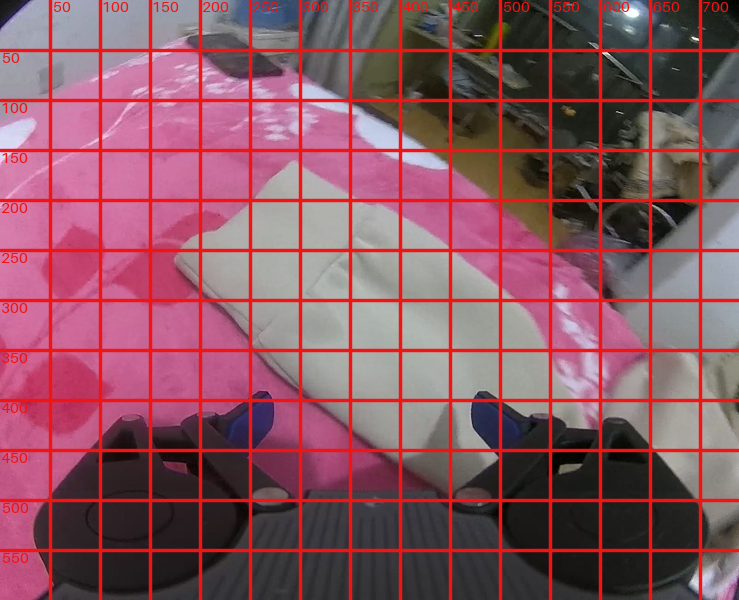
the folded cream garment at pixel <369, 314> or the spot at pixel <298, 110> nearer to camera the folded cream garment at pixel <369, 314>
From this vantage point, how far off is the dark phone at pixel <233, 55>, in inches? 12.2 inches
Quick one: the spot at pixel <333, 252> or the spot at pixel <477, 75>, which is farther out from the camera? the spot at pixel <477, 75>
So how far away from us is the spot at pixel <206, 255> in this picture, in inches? 6.5 inches
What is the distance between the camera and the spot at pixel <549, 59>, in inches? 72.3 inches
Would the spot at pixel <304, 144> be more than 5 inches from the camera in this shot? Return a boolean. true
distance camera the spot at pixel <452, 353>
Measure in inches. 7.7 inches
